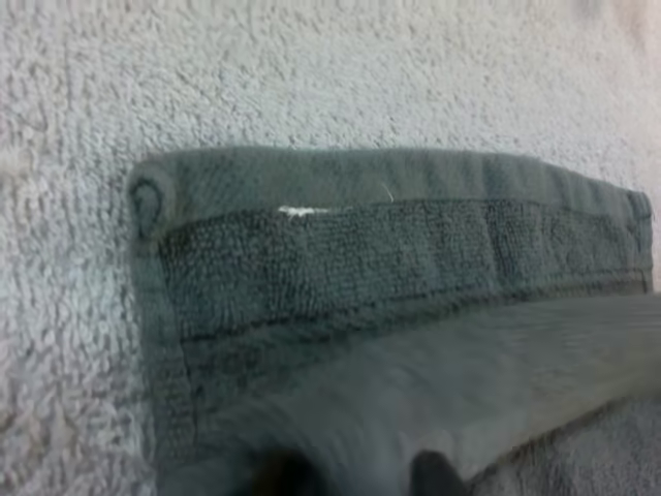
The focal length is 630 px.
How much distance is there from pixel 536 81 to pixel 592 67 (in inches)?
2.28

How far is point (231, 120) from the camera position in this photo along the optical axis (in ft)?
0.554

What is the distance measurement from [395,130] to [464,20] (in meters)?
0.065

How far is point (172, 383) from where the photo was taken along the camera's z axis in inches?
4.21

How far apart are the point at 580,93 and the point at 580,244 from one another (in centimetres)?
13.5

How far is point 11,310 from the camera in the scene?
0.127 metres

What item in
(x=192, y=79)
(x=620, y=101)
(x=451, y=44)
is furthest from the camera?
(x=620, y=101)

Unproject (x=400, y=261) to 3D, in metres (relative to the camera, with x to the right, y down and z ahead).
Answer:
(0.013, 0.001, 0.141)

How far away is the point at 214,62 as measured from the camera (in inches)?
6.60

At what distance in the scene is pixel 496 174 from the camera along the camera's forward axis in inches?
6.74

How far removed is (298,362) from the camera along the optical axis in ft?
0.390

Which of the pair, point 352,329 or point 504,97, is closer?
point 352,329

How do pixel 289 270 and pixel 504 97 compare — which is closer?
pixel 289 270

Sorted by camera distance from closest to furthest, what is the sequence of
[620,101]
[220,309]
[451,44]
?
[220,309] < [451,44] < [620,101]

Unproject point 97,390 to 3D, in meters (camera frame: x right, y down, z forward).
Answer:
(-0.054, 0.029, 0.138)

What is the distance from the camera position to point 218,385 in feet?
0.363

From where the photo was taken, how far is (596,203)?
211 mm

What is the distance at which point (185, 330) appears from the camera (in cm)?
10.9

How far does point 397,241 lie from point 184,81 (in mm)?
69

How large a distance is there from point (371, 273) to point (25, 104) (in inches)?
3.17

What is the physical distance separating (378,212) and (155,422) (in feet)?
0.209

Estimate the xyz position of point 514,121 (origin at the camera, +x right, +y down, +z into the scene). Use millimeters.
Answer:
(71, -57, 262)

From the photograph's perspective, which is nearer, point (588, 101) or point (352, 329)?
point (352, 329)
